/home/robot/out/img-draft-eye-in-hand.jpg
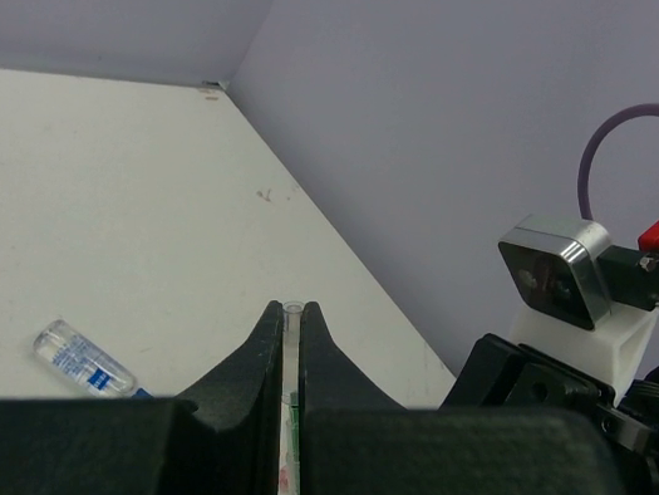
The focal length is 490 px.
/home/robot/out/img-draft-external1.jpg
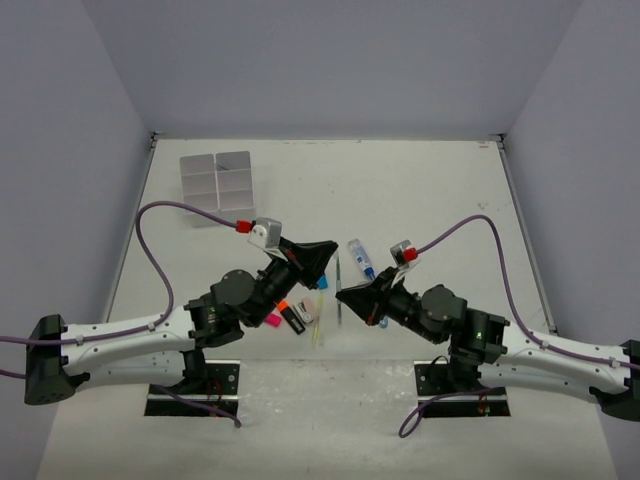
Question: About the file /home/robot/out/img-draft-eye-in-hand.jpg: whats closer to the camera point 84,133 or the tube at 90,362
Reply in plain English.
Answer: From the camera's viewpoint, the closer of point 84,133 and the tube at 90,362 is the tube at 90,362.

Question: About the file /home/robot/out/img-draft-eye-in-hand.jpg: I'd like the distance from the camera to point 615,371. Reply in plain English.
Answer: The scene depth at point 615,371 is 18.7 cm.

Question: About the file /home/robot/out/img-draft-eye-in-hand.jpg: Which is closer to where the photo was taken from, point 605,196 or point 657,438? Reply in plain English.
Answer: Looking at point 605,196 and point 657,438, what sits nearer the lens is point 657,438.

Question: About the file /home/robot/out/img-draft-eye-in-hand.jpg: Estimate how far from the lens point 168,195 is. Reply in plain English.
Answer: Looking through the camera, point 168,195 is about 62.8 cm away.

